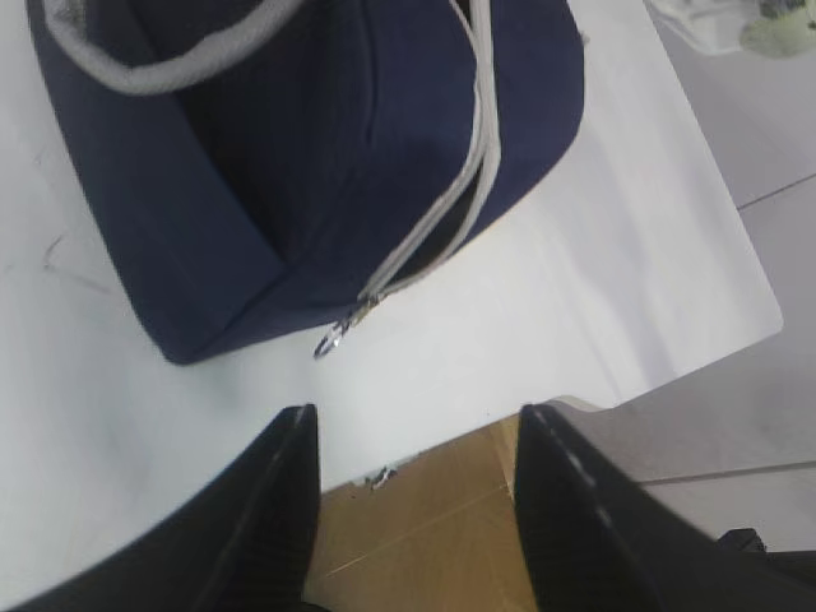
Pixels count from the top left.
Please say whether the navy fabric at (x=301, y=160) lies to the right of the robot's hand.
no
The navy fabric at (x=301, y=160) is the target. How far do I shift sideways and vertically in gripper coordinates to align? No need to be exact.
left by 4 centimeters, then up by 4 centimeters
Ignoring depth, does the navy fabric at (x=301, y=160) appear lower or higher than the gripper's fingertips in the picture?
higher
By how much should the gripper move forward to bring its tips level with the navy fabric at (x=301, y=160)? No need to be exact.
12 centimeters
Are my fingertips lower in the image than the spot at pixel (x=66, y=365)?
yes
